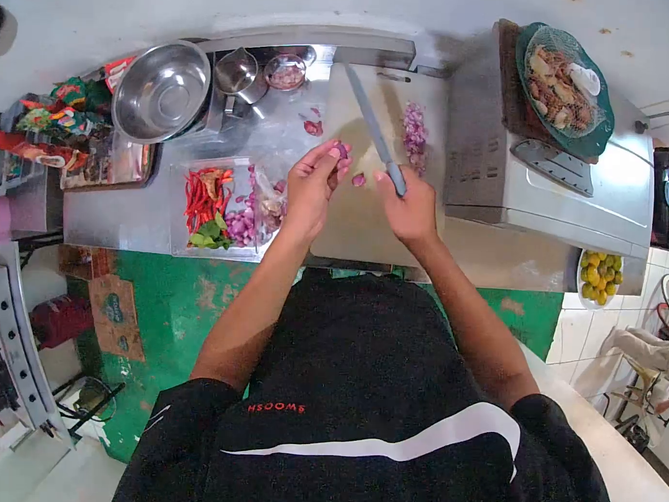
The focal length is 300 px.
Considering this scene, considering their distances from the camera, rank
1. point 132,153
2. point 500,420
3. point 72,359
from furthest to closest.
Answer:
point 72,359, point 132,153, point 500,420

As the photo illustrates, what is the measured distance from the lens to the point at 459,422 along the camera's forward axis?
0.201 m

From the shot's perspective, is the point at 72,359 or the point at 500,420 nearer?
the point at 500,420

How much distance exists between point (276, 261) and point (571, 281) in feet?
2.715

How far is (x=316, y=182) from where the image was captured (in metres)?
0.407

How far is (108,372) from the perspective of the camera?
1509 mm

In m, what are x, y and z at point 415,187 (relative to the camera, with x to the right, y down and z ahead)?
(0.115, -0.092, 0.408)

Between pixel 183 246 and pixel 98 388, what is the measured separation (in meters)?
1.877

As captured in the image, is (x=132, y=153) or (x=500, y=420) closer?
(x=500, y=420)

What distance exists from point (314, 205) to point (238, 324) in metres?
0.194

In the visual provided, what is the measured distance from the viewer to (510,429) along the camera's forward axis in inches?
7.23

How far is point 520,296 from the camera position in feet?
4.590

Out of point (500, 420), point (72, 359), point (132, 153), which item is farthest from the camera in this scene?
point (72, 359)

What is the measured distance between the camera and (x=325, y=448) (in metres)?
0.183

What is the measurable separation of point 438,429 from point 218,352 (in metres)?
0.290

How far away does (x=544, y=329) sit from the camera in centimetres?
147.3

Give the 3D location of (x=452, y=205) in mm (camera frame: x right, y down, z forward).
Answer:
(240, -94, 568)

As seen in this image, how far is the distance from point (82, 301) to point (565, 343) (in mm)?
3395

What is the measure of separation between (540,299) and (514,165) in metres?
1.482

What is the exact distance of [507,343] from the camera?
349 millimetres

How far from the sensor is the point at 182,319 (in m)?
1.494

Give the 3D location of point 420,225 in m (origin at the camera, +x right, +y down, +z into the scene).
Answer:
(0.120, -0.036, 0.406)
